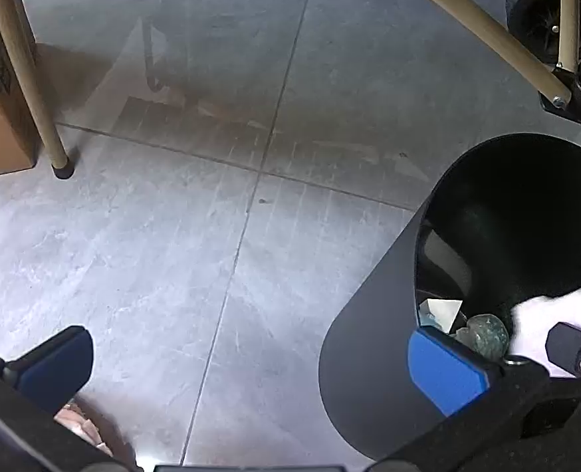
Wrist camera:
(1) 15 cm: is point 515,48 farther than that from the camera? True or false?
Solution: True
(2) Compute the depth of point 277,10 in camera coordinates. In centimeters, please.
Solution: 68.0
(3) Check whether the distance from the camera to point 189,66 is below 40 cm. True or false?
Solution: False
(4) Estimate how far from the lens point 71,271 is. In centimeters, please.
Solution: 48.8
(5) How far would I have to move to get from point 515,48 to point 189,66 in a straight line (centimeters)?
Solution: 46.9
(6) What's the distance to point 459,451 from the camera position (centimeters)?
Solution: 6.7
